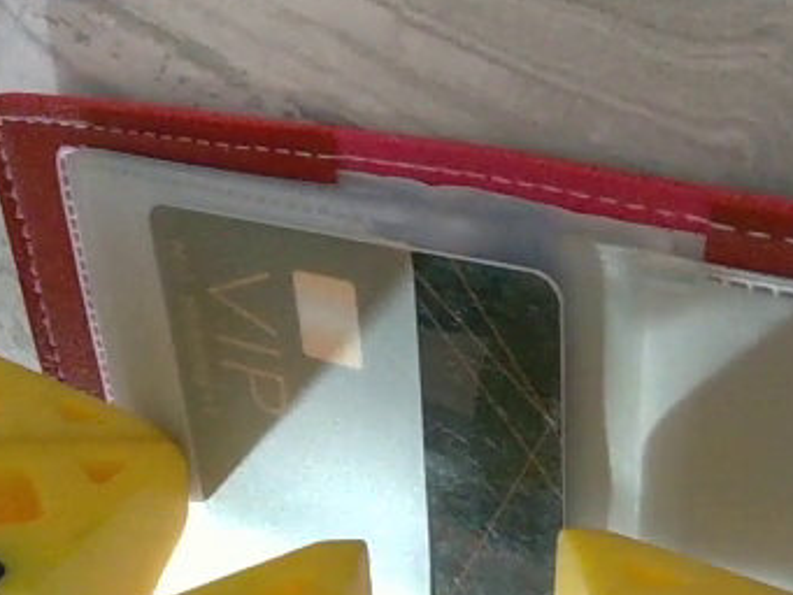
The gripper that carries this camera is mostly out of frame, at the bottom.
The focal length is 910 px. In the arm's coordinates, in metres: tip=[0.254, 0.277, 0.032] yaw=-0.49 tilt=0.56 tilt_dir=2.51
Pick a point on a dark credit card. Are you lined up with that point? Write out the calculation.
Dark credit card: at (487, 442)
Where the gripper would land: (513, 518)
Offset right in the picture ~ -0.003 m
Offset up in the picture ~ 0.008 m
Picture right, in the arm's axes = (cos(yaw), sin(yaw)) = (cos(-0.49), sin(-0.49)) = (0.882, -0.471)
Picture up, in the arm's axes = (-sin(yaw), cos(yaw)) = (0.471, 0.882)
Move = offset right * picture right + offset up * picture up = -0.003 * (0.882, -0.471) + 0.008 * (0.471, 0.882) = (0.001, 0.008) m
Goal = tip + move = (0.254, 0.277) + (0.001, 0.008) = (0.255, 0.285) m
Distance to move = sqrt(0.001**2 + 0.008**2) = 0.008 m
Lined up (within 0.02 m)? 0.008 < 0.02, so yes
